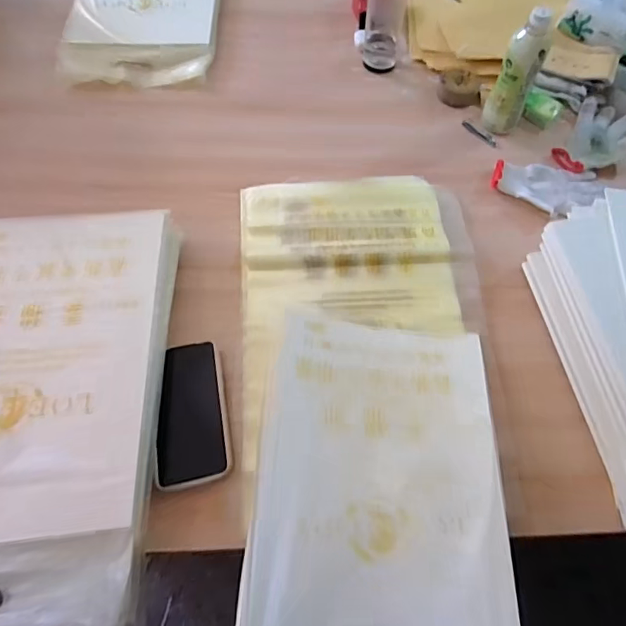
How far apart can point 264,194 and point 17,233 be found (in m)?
0.33

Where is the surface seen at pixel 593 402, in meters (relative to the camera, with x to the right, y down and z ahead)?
(0.339, 0.103, 0.582)

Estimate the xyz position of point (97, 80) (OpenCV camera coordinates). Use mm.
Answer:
(-370, -406, 824)

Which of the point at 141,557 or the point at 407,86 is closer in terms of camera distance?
the point at 141,557

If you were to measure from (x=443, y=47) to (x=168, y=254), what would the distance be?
64.7 centimetres

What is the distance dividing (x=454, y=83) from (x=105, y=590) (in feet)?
2.80

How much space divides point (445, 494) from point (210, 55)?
80.2cm

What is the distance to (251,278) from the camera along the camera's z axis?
68.7 cm

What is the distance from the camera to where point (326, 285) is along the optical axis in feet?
2.23

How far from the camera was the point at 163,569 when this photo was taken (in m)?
1.27

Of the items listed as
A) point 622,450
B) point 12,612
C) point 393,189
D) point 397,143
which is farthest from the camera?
point 397,143

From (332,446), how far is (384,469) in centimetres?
5.8

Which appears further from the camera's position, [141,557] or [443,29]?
[443,29]

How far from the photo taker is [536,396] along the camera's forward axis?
2.019ft

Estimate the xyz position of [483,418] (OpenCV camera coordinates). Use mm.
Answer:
(199, 117, 571)

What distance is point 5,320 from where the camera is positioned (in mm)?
602

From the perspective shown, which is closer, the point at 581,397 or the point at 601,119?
the point at 581,397

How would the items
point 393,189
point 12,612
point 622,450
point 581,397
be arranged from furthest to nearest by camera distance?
point 393,189, point 581,397, point 622,450, point 12,612

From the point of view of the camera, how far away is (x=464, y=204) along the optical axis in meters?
0.73

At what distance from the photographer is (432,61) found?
866 mm

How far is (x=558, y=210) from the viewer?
0.71 metres

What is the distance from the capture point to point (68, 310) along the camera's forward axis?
1.993 feet

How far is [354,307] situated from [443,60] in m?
0.55
